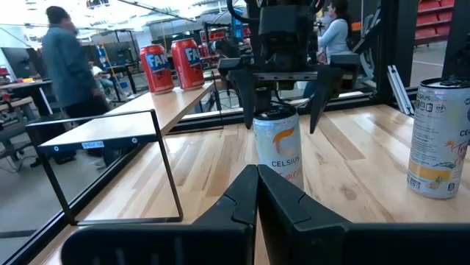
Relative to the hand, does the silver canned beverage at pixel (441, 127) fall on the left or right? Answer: To bring the tool in line with the silver canned beverage at pixel (441, 127), nudge it right.
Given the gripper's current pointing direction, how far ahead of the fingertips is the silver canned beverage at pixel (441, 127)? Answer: Along the gripper's pointing direction, the silver canned beverage at pixel (441, 127) lies ahead of the fingertips by 17.7 centimetres.
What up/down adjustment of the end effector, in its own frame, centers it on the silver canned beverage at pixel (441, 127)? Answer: The TCP, moving up or down in the gripper's own frame to center on the silver canned beverage at pixel (441, 127), needs to go 3.5 centimetres down.
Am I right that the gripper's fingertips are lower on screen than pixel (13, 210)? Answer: No.
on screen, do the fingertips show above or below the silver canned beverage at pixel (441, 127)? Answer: The fingertips appear below the silver canned beverage at pixel (441, 127) in the 2D image.
